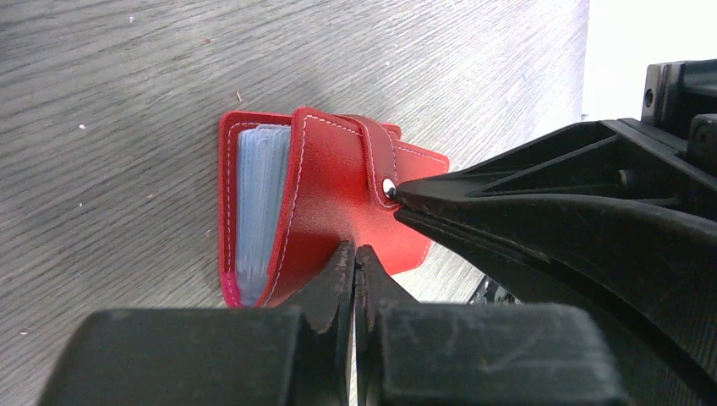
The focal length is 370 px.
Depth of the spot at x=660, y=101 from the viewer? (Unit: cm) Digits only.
11.2
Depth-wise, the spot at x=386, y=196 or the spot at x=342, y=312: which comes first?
spot at x=342, y=312
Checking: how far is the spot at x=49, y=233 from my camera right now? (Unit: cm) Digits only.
9.5
